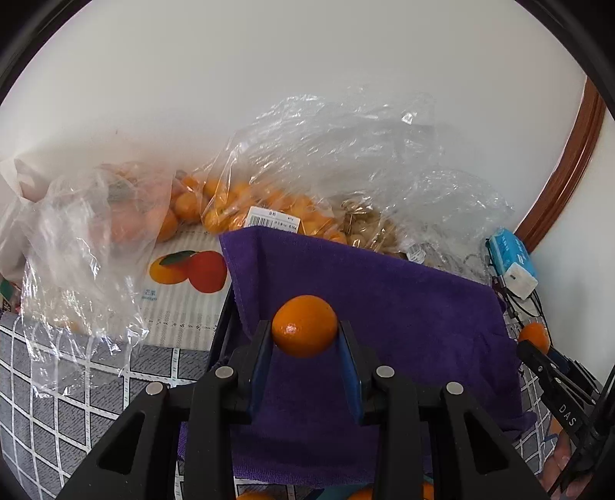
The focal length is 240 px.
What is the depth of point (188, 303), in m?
0.198
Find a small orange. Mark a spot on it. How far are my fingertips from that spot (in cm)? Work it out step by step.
Where the fingertips would meet: at (303, 328), depth ≈ 13.1 cm
Small orange: at (304, 327), depth ≈ 10.3 cm
Ahead = object depth − fingertip depth = 10.3 − 13.1 = -2.8 cm
Right of the fingertips ≈ 0.0 cm
Down from the fingertips ≈ -0.8 cm
Distance = √(ahead² + right² + down²) = √((-2.8)² + 0.0² + (-0.8)²) = 2.9 cm
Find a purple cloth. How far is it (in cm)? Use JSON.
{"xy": [430, 323], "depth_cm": 23.5}
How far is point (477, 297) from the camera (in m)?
0.252
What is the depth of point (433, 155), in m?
0.267
